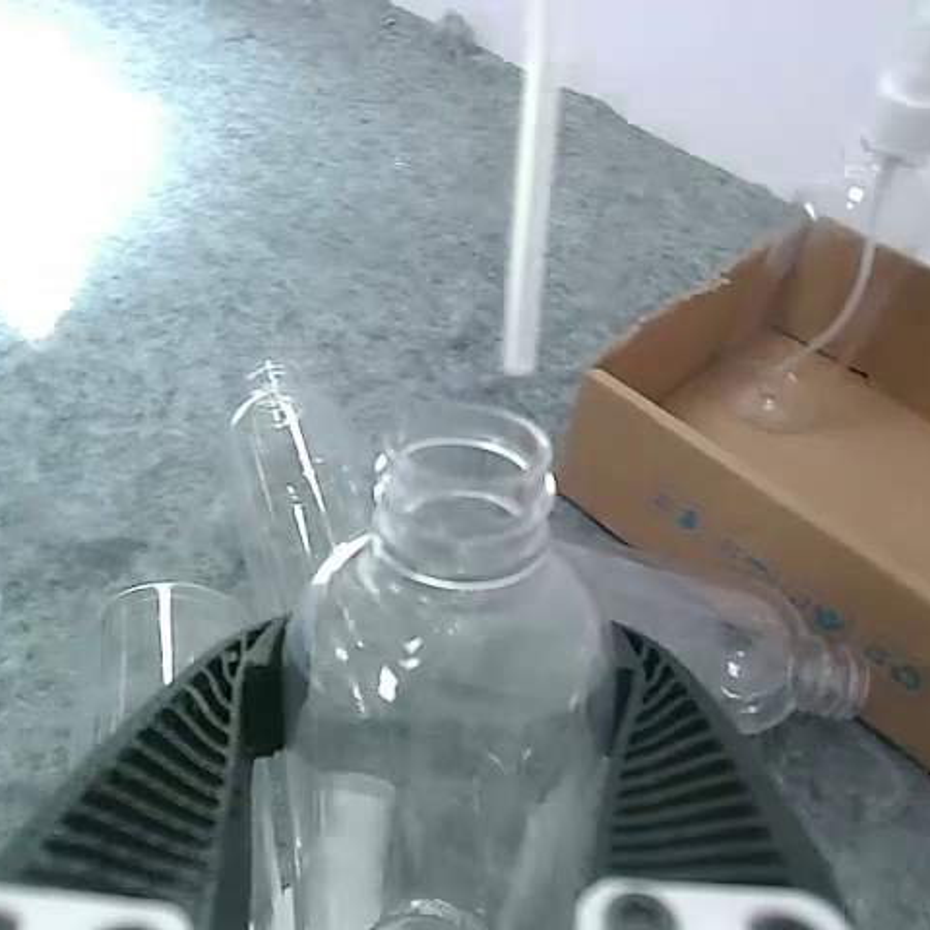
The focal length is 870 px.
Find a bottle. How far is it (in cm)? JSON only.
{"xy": [446, 653], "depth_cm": 11.0}
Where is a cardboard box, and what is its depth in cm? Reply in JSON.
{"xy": [886, 514], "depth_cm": 31.7}
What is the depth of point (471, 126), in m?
0.476
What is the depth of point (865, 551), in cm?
22.5
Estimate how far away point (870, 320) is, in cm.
34.4
